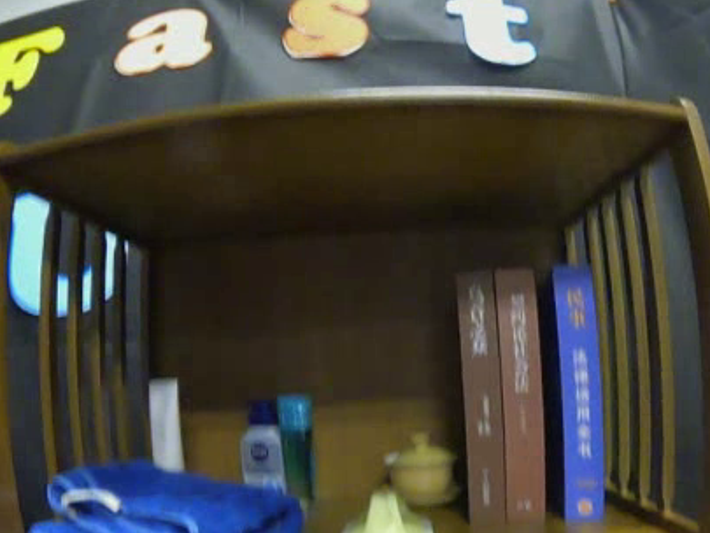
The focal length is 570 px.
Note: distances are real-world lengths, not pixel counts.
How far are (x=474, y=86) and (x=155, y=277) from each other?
34.55 inches

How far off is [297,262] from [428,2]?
105.0cm

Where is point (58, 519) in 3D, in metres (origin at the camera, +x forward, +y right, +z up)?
(0.388, -0.255, -0.220)

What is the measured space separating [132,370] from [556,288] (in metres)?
0.480

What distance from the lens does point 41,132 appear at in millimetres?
1164

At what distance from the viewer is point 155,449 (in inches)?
22.96

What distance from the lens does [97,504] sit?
0.375 metres

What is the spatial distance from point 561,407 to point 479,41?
1.141m

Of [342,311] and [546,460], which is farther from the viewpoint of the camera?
[342,311]

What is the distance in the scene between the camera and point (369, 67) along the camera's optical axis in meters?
1.251

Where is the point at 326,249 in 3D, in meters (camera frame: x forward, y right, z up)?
(0.716, -0.035, 0.025)

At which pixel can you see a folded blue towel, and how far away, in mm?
[162, 526], 354 mm

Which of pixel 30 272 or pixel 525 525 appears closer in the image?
pixel 525 525

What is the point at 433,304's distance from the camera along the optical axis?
68.8cm

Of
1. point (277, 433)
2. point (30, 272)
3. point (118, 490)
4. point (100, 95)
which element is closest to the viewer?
point (118, 490)

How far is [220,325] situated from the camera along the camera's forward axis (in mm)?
695

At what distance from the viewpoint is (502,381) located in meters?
0.503

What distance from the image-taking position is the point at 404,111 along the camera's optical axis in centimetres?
40.1

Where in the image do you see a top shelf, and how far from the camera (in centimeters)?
(337, 149), 46.7 centimeters

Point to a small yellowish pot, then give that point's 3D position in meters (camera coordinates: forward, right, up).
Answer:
(421, 470), at (0.546, 0.067, -0.236)
